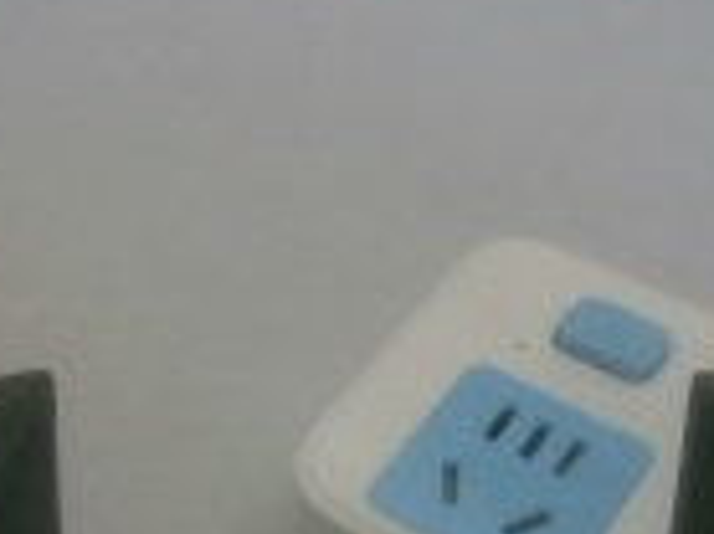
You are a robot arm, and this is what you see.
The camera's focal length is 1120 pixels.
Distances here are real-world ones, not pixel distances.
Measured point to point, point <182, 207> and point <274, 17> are seventy-four millimetres apart.
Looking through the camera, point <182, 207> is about two hundred sixty-two millimetres away.
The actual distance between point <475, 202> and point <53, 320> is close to ninety-eight millimetres.
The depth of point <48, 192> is two hundred sixty-eight millimetres.
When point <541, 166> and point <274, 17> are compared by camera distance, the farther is point <274, 17>.
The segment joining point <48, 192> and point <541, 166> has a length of one hundred seventeen millimetres.
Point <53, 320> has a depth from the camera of two hundred forty millimetres.
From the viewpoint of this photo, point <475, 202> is two hundred fifty-nine millimetres away.
